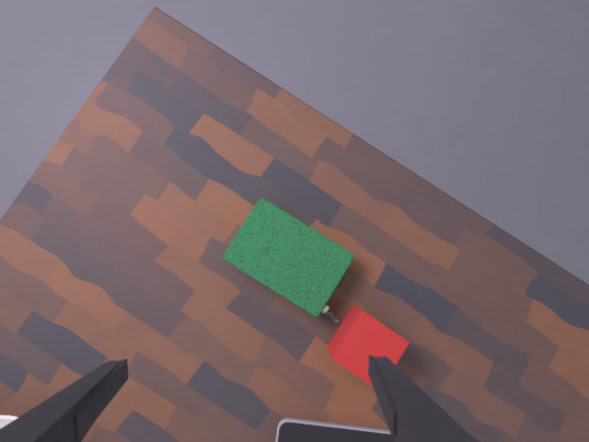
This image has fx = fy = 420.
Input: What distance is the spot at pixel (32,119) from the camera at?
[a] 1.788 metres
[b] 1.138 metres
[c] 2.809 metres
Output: [b]
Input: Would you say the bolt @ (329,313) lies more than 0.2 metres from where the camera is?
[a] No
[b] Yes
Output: [b]
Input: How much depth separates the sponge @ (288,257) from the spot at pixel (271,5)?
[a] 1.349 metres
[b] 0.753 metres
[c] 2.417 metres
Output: [b]
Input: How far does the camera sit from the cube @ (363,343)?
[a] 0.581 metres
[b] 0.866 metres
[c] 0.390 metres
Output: [c]
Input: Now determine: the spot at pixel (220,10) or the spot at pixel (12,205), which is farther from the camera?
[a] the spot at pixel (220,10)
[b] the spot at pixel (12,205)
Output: [a]
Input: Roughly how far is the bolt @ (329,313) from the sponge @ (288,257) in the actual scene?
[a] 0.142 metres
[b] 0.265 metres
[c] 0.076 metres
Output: [c]
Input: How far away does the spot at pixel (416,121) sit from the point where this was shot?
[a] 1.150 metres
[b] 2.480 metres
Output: [a]
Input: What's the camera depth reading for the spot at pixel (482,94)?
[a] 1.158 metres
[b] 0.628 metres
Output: [a]
